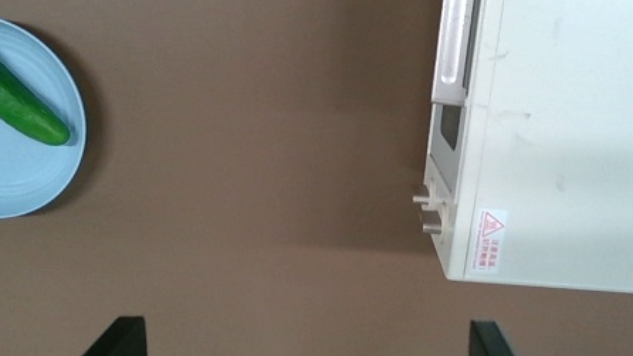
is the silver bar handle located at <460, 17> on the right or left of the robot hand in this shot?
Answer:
right
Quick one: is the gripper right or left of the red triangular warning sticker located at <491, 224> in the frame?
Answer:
left
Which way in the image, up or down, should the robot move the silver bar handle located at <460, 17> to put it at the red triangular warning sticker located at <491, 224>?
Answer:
down
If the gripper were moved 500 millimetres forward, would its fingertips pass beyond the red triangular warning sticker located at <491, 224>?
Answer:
yes
